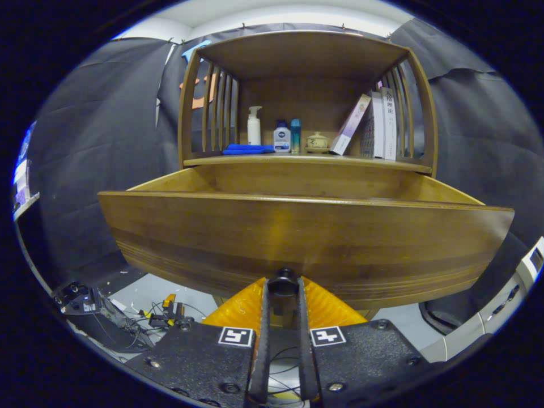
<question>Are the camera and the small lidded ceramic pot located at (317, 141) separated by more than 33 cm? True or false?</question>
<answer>true</answer>
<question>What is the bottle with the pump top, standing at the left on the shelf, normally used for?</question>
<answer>It is used for dispensing a liquid, such as soap or lotion, by pressing the top.</answer>
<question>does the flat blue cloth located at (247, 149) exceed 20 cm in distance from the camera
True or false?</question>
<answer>true</answer>
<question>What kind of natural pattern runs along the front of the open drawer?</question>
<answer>Woodgrain</answer>
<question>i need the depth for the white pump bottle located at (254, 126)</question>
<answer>about 53.6 cm</answer>
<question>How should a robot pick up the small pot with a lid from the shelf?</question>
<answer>It should grip the body gently and keep it upright so the lid doesn't fall off.</answer>
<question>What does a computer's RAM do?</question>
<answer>It temporarily holds the data and programs the computer is currently using.</answer>
